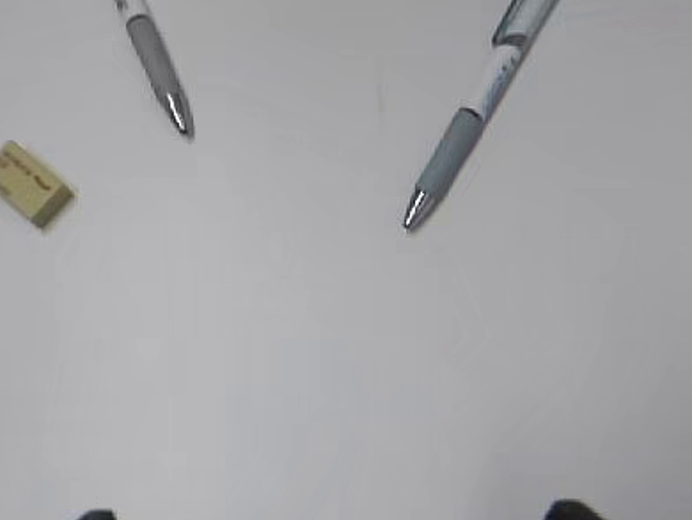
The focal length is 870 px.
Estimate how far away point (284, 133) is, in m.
0.371
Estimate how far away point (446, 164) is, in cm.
35.5
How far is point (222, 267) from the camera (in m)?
0.364
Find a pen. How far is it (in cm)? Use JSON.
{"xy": [442, 165], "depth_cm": 35.5}
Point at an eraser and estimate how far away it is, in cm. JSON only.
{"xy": [16, 174], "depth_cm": 36.4}
